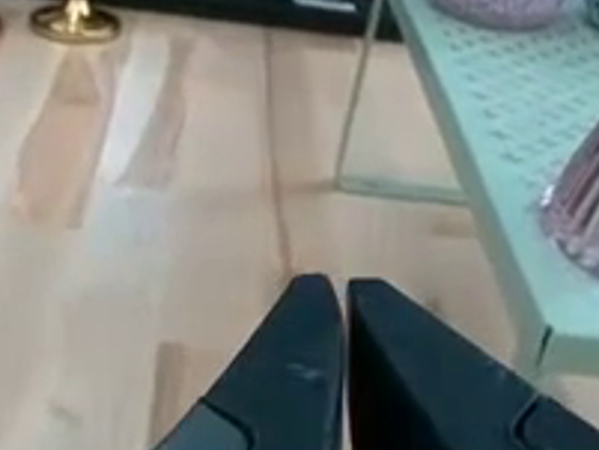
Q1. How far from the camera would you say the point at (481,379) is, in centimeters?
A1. Roughly 8.0 cm.

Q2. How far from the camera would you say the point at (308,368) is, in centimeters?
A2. Roughly 8.2 cm.

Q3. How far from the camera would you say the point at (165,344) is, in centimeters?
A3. Roughly 40.2 cm.

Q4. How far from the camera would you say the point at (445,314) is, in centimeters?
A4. Roughly 45.3 cm.

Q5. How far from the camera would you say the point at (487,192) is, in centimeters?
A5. Roughly 26.9 cm.

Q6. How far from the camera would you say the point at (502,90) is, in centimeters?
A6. Roughly 33.6 cm.

